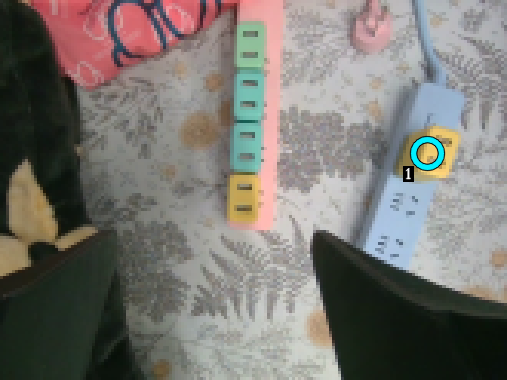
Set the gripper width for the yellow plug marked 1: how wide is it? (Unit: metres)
0.038 m, roughly.
